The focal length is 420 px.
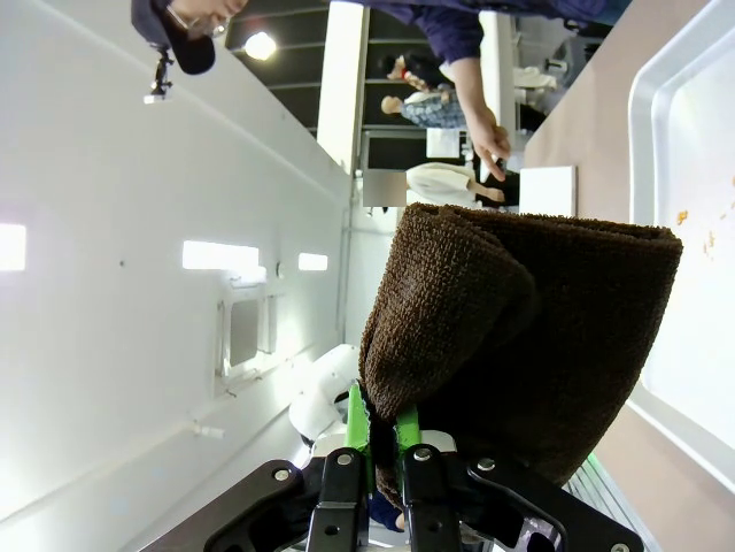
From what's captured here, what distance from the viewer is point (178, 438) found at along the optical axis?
7.619 ft

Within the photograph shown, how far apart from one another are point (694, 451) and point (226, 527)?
1.112ft

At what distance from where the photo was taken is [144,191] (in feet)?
6.535

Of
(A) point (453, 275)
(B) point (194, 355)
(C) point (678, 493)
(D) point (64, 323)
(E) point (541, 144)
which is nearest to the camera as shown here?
(A) point (453, 275)

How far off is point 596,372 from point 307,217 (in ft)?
15.033

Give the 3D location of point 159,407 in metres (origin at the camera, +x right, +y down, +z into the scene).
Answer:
(-1.207, 0.720, 2.156)

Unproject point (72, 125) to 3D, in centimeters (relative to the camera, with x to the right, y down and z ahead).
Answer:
(-128.9, -68.6, 142.4)

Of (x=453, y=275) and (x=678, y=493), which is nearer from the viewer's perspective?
(x=453, y=275)

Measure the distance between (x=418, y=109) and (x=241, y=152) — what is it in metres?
1.739

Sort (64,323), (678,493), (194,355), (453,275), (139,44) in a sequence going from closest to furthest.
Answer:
(453,275)
(678,493)
(64,323)
(139,44)
(194,355)

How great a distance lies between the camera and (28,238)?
4.141 feet

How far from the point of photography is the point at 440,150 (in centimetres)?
488.5

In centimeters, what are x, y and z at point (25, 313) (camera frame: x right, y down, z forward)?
(-134.9, 11.9, 126.2)

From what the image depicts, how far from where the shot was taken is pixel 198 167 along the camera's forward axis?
8.088 feet

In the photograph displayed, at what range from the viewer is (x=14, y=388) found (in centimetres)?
117.7

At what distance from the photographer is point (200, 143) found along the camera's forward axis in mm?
2467

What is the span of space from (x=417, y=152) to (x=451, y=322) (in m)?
6.417

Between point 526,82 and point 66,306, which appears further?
point 526,82

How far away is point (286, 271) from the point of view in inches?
160.45

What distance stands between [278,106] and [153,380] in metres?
2.655

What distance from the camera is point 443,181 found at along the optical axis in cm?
239.4

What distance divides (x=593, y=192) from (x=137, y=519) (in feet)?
8.290

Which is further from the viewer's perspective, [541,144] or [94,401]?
[94,401]
